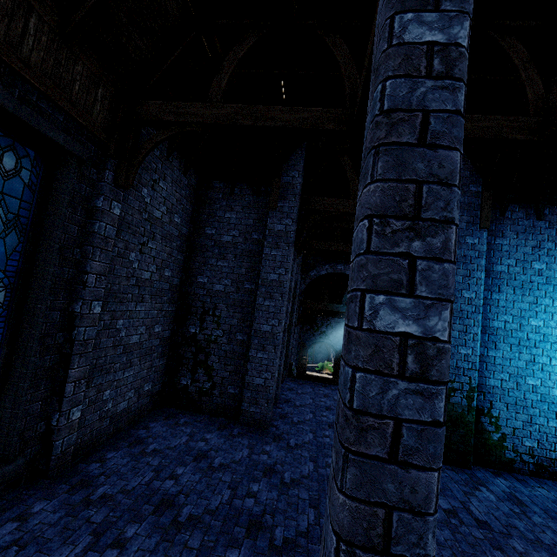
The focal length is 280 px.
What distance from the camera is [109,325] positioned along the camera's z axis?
5758 mm

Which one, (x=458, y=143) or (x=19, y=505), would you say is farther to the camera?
(x=19, y=505)

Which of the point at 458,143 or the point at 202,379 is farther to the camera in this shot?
the point at 202,379

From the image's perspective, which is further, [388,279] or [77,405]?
[77,405]

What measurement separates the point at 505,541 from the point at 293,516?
3625mm

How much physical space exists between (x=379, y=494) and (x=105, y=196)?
19.4 ft

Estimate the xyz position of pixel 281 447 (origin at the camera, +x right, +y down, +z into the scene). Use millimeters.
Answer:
(75, 4155, 6836)

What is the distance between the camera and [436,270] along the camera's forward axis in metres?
1.42

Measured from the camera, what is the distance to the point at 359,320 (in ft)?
4.83

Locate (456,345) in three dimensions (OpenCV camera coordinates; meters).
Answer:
(4.70, 1.78, 7.36)

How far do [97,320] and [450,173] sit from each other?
5.98 metres

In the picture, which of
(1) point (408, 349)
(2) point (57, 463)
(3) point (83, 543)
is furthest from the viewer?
(2) point (57, 463)

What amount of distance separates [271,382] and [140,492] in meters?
3.81

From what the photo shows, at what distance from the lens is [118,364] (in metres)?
6.20

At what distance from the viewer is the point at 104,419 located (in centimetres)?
595

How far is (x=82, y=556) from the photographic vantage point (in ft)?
11.5

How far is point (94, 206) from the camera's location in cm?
517

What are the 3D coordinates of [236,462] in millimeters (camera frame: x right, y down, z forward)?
(-903, 3937, 5957)

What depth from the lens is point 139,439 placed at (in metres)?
6.32

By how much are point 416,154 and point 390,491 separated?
1.71m

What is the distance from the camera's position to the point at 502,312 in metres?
7.59

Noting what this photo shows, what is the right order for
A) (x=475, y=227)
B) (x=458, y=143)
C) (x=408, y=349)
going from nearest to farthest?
1. (x=408, y=349)
2. (x=458, y=143)
3. (x=475, y=227)

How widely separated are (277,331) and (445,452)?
5.28 meters
